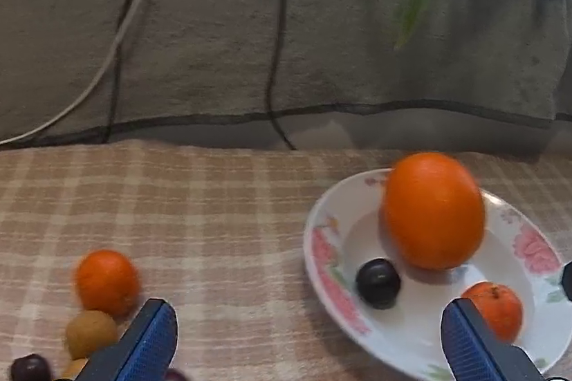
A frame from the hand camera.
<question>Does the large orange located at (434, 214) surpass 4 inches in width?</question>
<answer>no</answer>
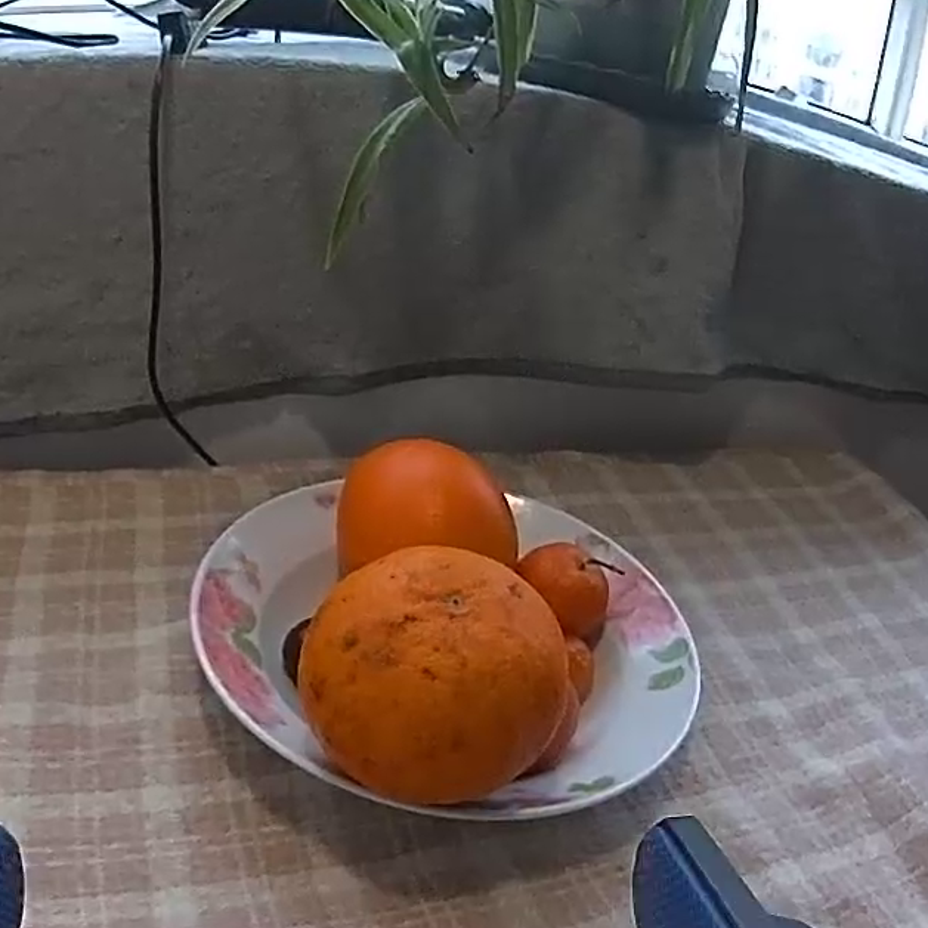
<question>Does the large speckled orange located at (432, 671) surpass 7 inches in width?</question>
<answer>no</answer>
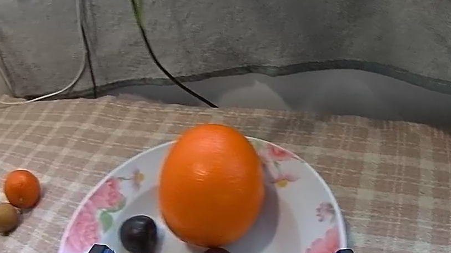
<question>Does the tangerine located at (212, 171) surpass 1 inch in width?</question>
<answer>yes</answer>
